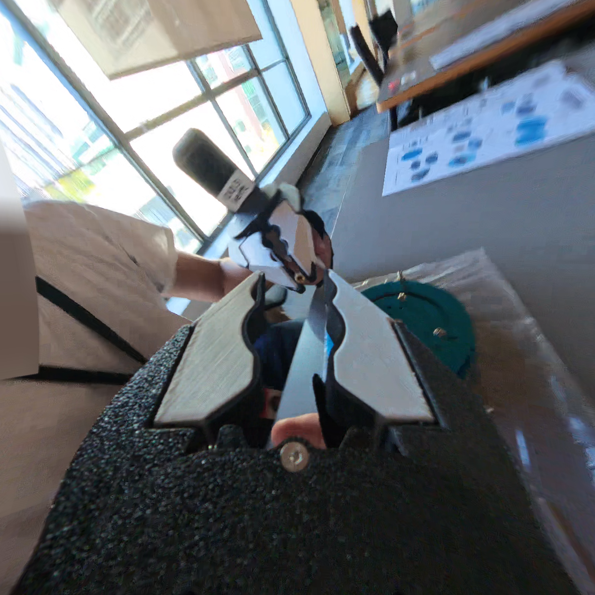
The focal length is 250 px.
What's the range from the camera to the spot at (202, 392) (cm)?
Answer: About 6.9 cm
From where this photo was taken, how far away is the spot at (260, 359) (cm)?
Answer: About 51.1 cm
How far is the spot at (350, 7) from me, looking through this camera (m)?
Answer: About 4.915 m
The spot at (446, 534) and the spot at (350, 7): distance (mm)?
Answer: About 7599 mm
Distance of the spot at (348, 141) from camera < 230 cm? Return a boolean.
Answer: False
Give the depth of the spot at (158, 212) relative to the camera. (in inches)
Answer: About 74.7 in
